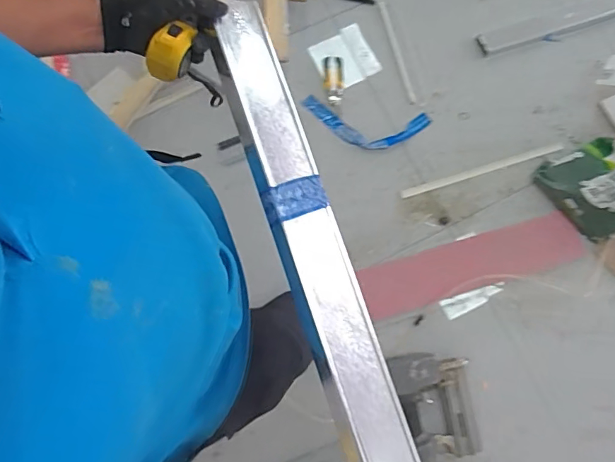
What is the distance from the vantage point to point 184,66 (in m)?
0.56

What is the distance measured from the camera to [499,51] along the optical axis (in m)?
1.33

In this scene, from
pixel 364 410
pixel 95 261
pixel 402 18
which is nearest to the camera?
pixel 95 261

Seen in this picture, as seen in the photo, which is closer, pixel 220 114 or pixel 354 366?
pixel 354 366

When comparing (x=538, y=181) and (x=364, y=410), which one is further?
(x=538, y=181)

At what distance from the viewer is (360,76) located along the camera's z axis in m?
1.35

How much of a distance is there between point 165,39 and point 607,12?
54.63 inches

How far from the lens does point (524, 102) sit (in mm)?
1319

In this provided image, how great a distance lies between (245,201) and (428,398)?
70.4 cm

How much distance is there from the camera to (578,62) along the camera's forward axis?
1.28 meters

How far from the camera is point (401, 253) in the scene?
1.32 metres

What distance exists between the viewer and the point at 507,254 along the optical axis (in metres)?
1.26

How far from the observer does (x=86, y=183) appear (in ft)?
0.92

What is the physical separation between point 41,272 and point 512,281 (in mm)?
1258

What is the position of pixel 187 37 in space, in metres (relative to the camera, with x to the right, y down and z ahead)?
(-0.137, -0.226, 0.535)

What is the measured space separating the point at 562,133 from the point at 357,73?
0.64 m

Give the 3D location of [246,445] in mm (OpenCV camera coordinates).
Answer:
(-146, 532, 1257)

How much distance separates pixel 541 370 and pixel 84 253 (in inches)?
49.40

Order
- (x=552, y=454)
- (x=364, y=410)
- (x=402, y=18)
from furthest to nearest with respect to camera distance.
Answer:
(x=402, y=18), (x=552, y=454), (x=364, y=410)

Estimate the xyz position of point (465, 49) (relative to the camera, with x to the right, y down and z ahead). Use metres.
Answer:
(0.494, -0.565, 1.356)

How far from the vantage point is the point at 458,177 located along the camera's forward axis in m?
1.32

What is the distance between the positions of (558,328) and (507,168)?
0.46 metres

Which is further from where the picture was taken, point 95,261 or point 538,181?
point 538,181
